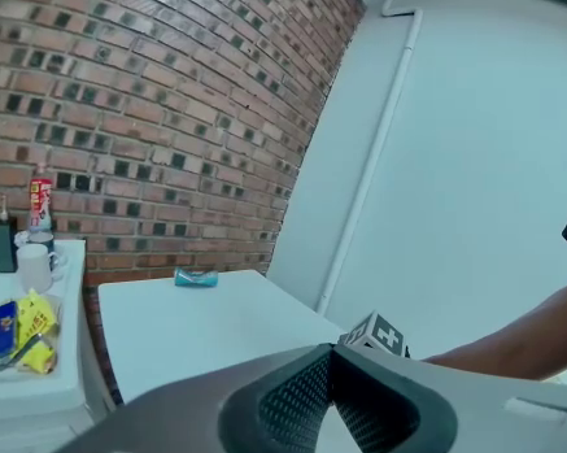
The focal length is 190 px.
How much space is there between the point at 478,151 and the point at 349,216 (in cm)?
56.4

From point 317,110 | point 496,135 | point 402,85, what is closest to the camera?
point 496,135

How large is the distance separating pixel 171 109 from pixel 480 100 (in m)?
1.096

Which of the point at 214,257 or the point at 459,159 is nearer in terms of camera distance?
the point at 459,159

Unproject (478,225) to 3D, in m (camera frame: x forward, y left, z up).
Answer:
(0.452, -0.635, 0.026)

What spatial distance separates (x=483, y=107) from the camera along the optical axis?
0.448m

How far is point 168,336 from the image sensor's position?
39.2cm

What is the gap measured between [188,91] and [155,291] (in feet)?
2.075

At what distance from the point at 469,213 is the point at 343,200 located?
0.510 metres

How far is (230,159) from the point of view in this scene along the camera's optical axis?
788mm

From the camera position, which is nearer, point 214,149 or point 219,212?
point 214,149

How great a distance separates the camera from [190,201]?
739 mm

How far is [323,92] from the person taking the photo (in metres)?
0.952

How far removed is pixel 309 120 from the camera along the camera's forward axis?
3.171 feet

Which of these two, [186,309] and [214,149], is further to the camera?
[214,149]

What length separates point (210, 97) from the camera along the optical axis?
65.2 cm

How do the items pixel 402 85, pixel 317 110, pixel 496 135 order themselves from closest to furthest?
pixel 496 135 < pixel 402 85 < pixel 317 110

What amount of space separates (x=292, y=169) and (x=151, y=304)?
831 millimetres

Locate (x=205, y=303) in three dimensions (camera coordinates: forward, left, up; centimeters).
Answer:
(56.2, 24.0, -22.1)

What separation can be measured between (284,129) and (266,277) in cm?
79.4

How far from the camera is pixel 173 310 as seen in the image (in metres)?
0.484

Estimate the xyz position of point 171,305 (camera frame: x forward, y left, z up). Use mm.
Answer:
(503, 317, -207)

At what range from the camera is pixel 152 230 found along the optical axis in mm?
673
